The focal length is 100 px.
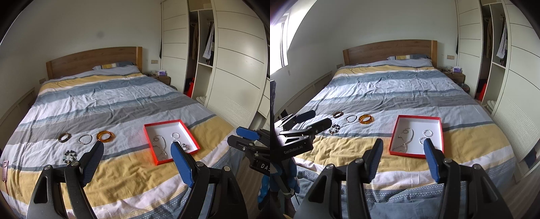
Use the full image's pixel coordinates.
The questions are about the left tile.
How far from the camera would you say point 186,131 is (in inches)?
18.72

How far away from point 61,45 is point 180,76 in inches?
88.85

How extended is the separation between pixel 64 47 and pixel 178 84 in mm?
2227

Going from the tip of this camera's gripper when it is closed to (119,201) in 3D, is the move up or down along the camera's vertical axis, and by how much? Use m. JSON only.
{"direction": "down", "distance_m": 0.230}

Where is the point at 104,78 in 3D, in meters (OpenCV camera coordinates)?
(-0.475, -0.525, 1.367)

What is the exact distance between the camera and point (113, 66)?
5.392ft

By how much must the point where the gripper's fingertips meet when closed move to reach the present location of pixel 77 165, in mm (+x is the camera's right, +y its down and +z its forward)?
(-48, 6, -64)

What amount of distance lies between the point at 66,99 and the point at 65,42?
4.303 feet

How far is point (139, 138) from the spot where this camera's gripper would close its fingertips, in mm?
351

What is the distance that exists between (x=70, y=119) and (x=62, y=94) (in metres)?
0.624

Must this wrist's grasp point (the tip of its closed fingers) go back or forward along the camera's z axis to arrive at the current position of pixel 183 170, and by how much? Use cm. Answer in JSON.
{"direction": "back", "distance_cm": 5.4}

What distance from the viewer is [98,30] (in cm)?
131.2

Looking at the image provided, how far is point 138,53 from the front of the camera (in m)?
1.753

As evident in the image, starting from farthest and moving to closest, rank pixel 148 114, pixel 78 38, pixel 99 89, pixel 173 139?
1. pixel 78 38
2. pixel 99 89
3. pixel 148 114
4. pixel 173 139

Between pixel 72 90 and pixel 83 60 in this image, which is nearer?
pixel 72 90

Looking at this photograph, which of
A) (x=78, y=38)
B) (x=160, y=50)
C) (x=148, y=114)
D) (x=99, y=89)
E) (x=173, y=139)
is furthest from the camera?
(x=160, y=50)

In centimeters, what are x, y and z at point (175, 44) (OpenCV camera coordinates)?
(70.7, -129.5, 151.0)

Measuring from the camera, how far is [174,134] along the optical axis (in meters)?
0.491

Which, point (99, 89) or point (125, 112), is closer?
point (125, 112)

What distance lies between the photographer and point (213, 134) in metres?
0.457

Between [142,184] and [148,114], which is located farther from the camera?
[148,114]

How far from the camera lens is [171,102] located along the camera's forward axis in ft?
2.536

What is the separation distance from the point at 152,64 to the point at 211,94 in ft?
4.595

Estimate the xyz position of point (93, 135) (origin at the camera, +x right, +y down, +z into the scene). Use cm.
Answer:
(-21.9, 10.4, 47.5)

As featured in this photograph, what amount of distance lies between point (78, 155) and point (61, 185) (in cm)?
15.9

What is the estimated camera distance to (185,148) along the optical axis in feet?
1.364

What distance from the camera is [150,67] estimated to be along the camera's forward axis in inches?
81.87
